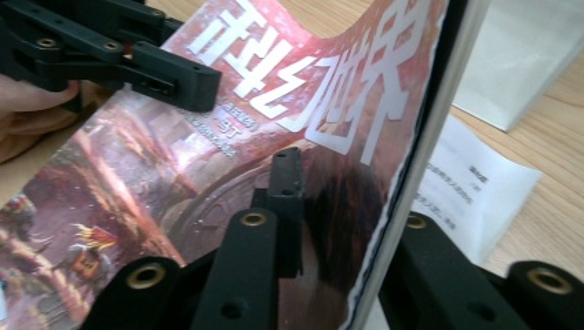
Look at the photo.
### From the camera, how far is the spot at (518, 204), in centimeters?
13.6 cm.

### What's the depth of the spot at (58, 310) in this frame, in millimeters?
141 mm.

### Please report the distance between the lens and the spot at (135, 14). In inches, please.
6.4 in.

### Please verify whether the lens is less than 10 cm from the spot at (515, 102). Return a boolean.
False

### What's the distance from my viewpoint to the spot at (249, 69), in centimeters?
16.6 cm.

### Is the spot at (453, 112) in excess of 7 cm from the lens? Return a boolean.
True

